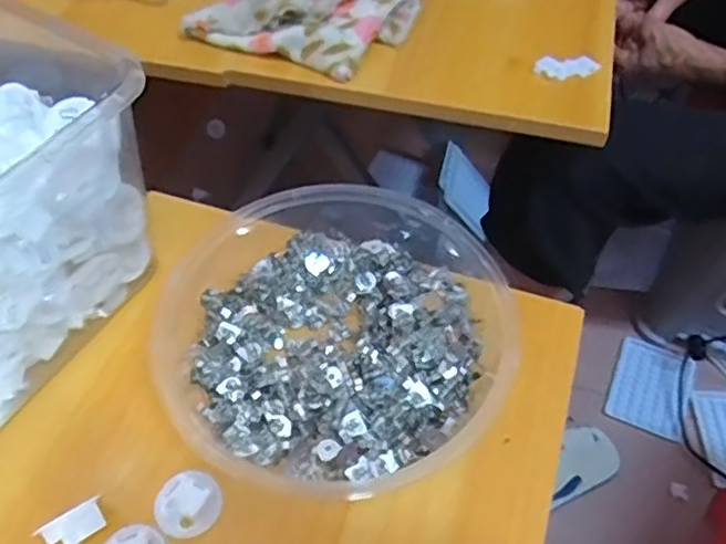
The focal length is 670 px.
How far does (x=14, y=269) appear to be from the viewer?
1.043ft

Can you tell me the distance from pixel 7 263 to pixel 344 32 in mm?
318

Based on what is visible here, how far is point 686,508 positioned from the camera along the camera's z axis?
2.708 feet

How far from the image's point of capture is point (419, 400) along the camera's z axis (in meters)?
0.348

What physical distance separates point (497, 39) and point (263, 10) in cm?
19.2

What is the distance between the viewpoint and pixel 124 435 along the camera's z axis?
0.361m

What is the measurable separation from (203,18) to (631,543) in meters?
0.750

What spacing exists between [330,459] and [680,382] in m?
0.731

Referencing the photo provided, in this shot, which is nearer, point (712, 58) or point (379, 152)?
point (712, 58)

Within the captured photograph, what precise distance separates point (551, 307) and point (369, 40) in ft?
0.865

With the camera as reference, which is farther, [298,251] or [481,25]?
[481,25]

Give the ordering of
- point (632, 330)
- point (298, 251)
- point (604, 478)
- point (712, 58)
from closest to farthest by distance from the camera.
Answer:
point (298, 251) < point (712, 58) < point (604, 478) < point (632, 330)

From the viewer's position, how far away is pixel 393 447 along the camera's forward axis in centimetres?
34.1

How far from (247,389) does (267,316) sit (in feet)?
0.163

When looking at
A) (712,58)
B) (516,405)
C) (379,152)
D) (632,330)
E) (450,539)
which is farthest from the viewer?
(379,152)

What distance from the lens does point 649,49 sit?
718 mm

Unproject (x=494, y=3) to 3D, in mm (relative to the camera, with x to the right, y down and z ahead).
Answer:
(113, -232, 582)

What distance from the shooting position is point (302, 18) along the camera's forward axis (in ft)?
1.742

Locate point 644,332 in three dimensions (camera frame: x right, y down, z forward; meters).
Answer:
(0.405, 0.087, 0.970)

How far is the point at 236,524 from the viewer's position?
1.099ft

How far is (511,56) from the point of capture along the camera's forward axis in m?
0.542

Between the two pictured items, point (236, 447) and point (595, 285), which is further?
point (595, 285)

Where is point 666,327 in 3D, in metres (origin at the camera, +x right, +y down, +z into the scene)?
(0.431, 0.079, 0.956)
